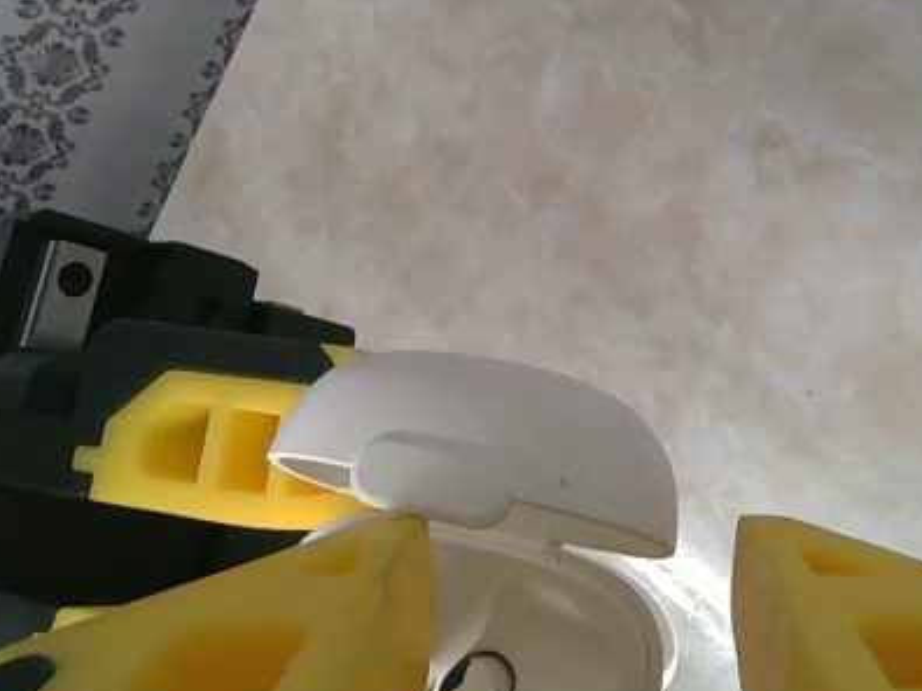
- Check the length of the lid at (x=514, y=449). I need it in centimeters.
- 4.5cm
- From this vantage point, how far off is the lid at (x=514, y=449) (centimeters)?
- 9.9cm
